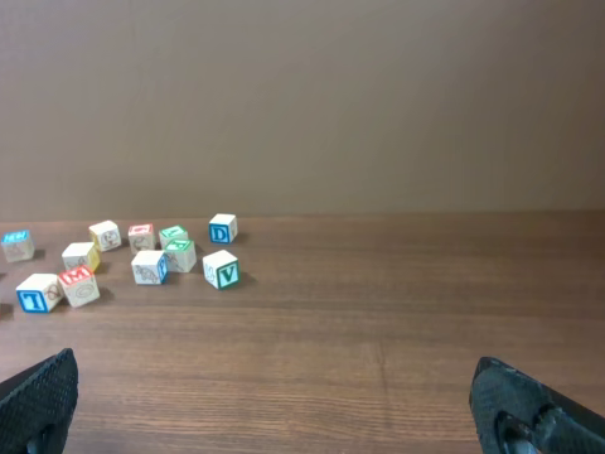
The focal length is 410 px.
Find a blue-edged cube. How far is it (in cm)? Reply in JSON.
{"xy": [223, 231], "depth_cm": 54.9}
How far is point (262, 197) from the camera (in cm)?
62.4
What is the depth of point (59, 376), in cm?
8.8
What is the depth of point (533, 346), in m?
0.353
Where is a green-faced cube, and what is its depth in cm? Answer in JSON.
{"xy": [221, 264], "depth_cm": 45.2}
